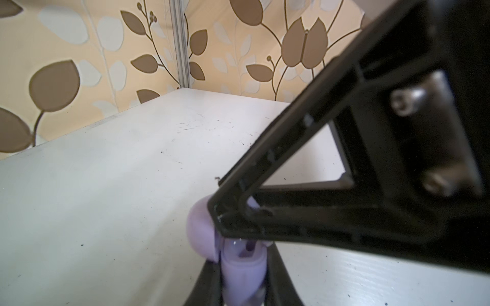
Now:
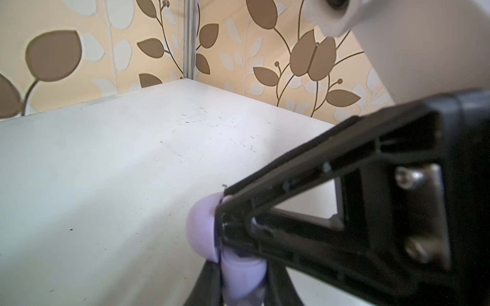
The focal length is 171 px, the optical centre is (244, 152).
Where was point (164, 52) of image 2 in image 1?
[158, 66]
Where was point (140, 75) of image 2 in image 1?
[138, 92]
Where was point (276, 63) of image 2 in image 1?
[268, 58]
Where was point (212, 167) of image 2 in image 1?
[212, 169]
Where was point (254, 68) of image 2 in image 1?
[247, 66]
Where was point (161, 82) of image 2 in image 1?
[158, 95]
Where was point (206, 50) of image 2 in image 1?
[198, 57]
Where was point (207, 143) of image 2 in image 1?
[206, 147]
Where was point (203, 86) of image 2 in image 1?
[200, 92]
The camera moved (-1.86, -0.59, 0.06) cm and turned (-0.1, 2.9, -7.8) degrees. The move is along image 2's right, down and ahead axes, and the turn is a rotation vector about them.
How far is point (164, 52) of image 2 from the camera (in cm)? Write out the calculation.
In image 1: (158, 66)
Lens distortion: small, but non-square pixels can throw off triangulation
Depth ≈ 59.9 cm
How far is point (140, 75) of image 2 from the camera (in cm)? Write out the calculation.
In image 1: (138, 92)
Lens distortion: small
Corrected for the turn = (138, 92) rotated by (0.1, -2.9, 7.8) degrees = (135, 75)
Parallax in x = 135 - 140 = -5 px, too small to triangulate
Depth ≈ 53.4 cm
